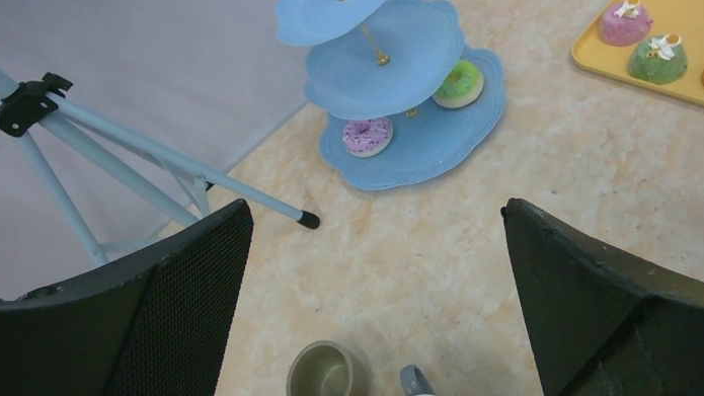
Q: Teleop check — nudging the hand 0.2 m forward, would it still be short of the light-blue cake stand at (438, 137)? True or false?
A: true
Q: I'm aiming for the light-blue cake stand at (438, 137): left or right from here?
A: right
